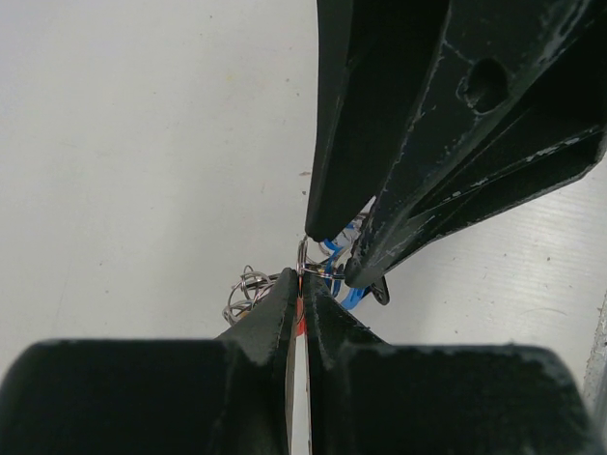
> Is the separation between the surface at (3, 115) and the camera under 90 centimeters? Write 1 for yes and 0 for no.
1
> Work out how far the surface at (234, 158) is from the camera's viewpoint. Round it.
34 centimeters
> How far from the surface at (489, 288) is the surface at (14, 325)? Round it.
45 centimeters
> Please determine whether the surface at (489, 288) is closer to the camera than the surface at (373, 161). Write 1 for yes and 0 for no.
0
